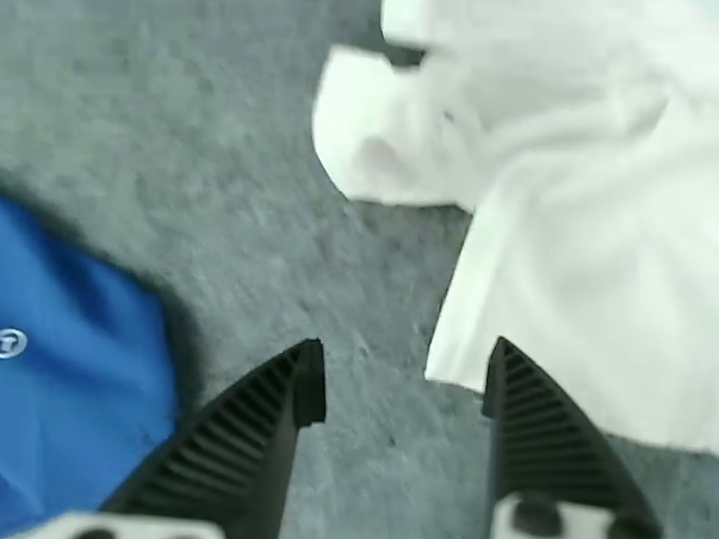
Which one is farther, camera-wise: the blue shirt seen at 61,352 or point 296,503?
The farther one is point 296,503.
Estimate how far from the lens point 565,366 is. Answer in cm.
22.4 centimetres.
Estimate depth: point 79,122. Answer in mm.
That's 221 millimetres.
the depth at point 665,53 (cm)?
About 20.7 centimetres.
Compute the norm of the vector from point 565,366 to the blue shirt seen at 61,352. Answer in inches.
That's roughly 7.9 inches.
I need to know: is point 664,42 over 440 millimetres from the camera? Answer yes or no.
No
